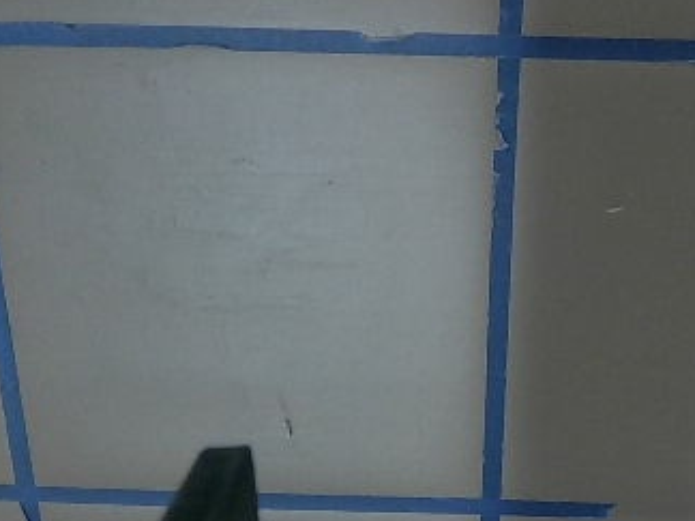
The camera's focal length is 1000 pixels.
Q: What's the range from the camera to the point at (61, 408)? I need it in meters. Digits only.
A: 0.521
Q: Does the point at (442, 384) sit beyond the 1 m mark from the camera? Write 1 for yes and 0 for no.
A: 0
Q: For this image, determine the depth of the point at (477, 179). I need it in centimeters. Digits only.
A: 44.5
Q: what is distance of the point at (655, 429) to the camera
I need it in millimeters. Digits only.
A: 483
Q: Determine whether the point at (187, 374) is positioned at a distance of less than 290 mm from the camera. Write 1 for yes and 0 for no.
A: 0
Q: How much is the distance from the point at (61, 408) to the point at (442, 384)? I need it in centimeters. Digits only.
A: 18.9
